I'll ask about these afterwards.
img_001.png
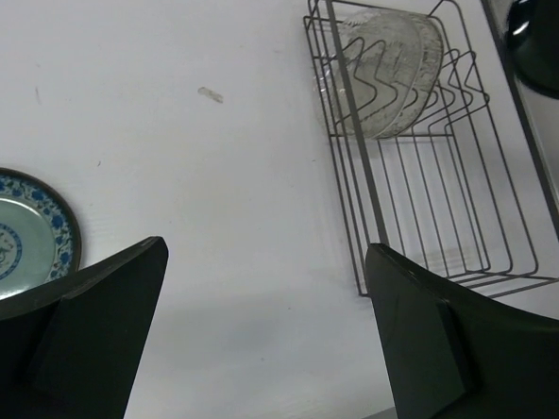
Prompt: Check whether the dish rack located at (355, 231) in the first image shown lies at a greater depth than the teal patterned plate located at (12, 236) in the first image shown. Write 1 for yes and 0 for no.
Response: 1

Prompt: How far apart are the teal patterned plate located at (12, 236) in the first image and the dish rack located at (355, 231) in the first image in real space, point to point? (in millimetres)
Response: roughly 352 mm

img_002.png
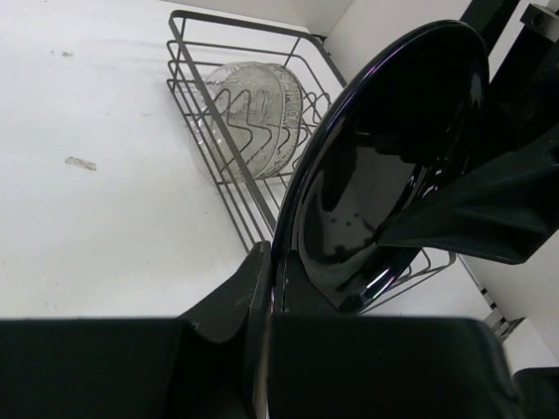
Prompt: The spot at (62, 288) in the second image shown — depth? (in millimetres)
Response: roughly 351 mm

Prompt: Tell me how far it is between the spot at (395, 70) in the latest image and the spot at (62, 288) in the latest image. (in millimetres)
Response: roughly 336 mm

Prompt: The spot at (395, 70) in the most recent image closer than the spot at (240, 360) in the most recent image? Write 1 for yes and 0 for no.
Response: 0

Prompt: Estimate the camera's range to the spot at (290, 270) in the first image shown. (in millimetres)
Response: roughly 410 mm

